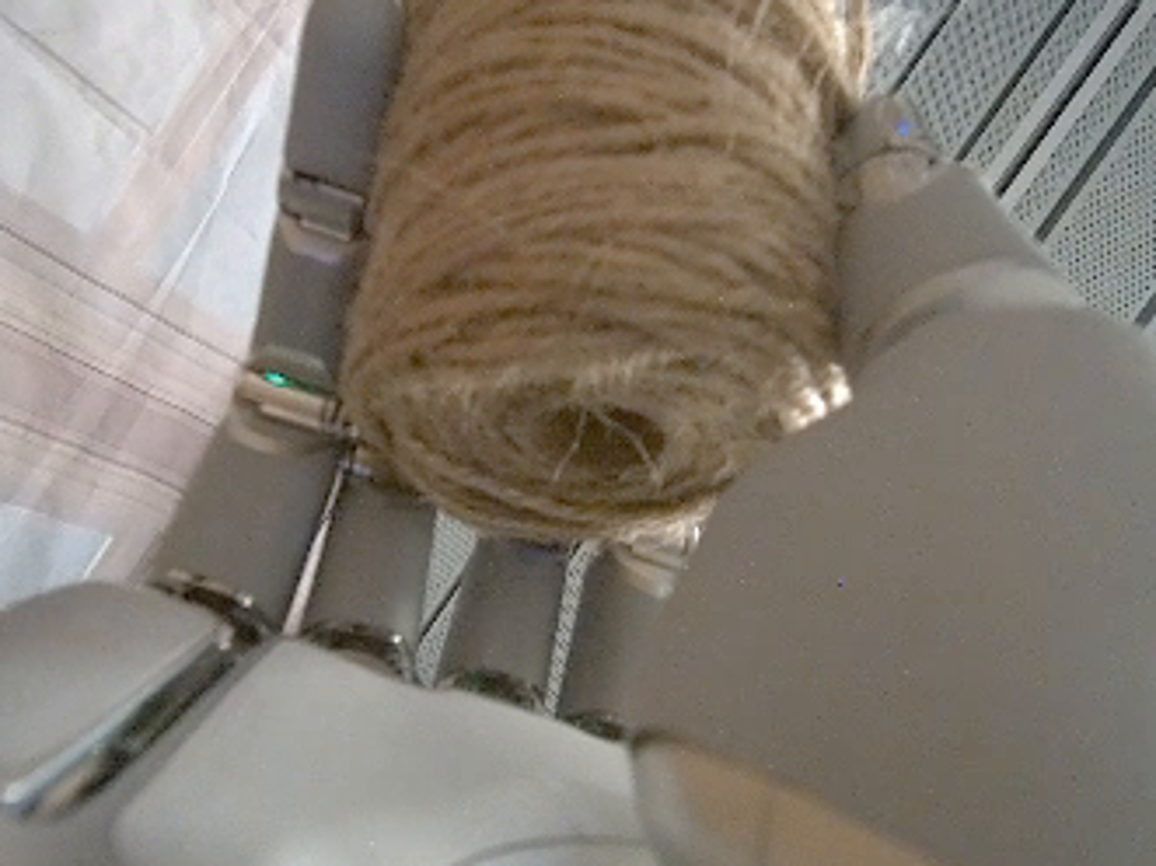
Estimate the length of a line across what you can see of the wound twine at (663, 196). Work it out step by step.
True size ~ 5.6 cm
Endpoints: (375, 181), (832, 206)
Size in pixels = sqrt((832 - 375)**2 + (206 - 181)**2) = 458 px
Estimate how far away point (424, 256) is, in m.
0.09
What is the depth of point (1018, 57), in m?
1.39
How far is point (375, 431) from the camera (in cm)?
9.7
